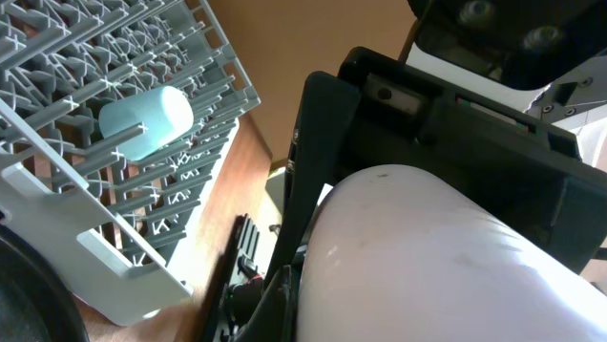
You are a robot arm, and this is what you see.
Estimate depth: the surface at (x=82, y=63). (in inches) Roughly 14.4in.
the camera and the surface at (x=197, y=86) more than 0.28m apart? yes
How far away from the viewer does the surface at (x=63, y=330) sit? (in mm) Approximately 269mm.
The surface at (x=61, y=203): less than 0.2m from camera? no
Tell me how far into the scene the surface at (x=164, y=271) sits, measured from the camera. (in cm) Close to 28.1cm.
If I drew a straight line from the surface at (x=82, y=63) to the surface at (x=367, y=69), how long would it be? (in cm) I get 38.3cm.
